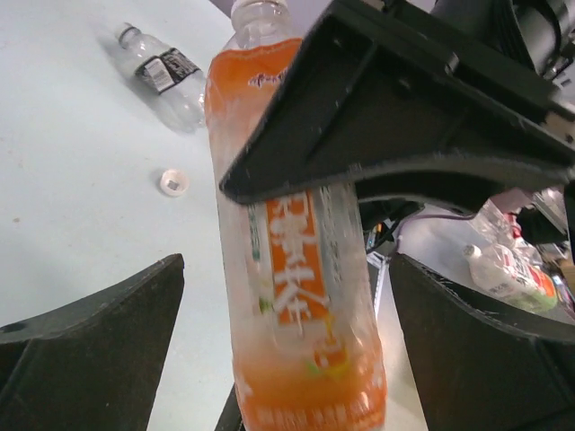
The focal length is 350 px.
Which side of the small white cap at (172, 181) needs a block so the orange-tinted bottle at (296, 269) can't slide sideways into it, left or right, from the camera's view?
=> right
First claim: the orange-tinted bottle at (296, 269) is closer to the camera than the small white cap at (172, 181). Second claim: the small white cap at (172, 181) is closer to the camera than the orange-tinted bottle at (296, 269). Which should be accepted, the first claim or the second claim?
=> the first claim
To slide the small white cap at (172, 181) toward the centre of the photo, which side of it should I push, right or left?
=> left
